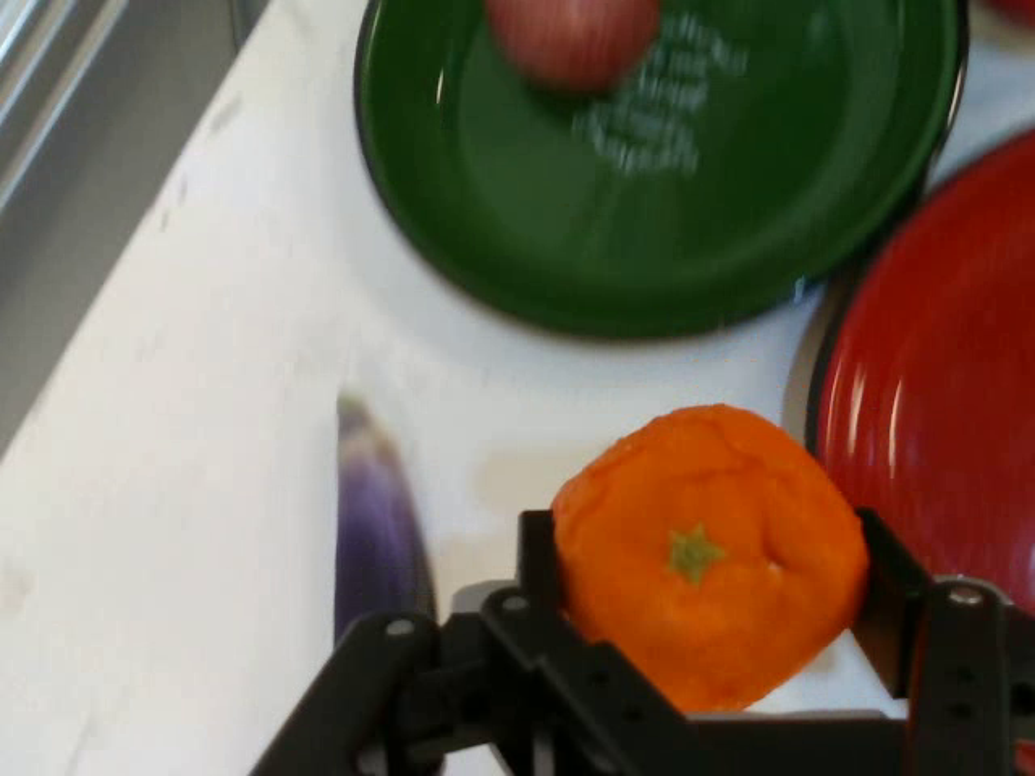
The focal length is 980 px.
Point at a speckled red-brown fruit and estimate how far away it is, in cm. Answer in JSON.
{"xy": [570, 44], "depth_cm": 34.4}
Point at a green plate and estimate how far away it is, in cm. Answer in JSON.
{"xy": [673, 202], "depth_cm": 37.3}
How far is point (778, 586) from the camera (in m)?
0.153
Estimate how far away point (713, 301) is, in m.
0.347
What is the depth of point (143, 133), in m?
0.663
